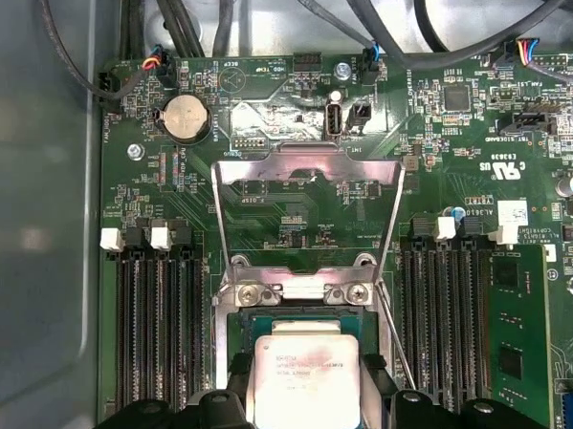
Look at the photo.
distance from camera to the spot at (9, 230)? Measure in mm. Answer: 119 mm
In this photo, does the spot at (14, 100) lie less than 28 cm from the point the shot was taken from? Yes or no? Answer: Yes
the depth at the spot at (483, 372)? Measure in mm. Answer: 157 mm
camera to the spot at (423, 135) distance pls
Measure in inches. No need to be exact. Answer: 7 in
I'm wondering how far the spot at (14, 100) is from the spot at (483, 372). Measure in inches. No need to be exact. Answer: 8 in
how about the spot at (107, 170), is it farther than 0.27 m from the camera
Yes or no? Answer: No
